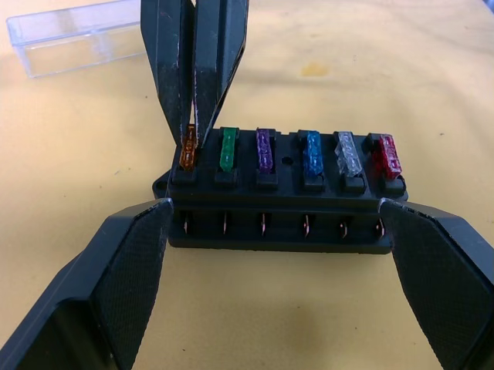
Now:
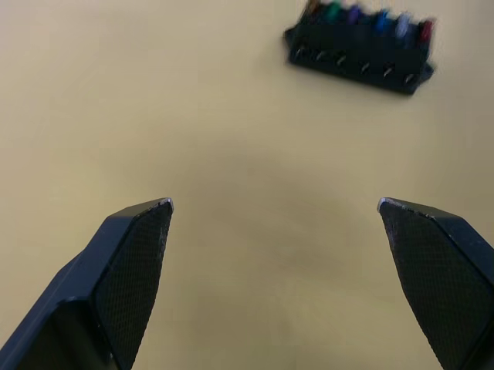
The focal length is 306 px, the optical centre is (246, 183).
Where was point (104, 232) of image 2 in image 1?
on the gripper
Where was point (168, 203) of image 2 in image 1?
on the gripper
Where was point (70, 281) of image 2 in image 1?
on the gripper
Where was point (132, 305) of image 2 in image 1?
on the gripper
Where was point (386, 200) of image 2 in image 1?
on the gripper
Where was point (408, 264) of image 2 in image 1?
on the gripper
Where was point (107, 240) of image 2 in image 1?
on the gripper
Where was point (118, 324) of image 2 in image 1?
on the gripper
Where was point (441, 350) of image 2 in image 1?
on the gripper
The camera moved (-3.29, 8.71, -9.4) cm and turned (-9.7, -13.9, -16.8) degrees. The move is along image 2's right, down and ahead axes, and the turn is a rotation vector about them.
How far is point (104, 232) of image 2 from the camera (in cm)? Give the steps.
Match in image 1: it moves with the camera, so can't triangulate
Depth by eye ≈ 6.9 cm
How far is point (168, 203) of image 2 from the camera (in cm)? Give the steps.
Match in image 1: it moves with the camera, so can't triangulate
Depth by eye ≈ 10.0 cm
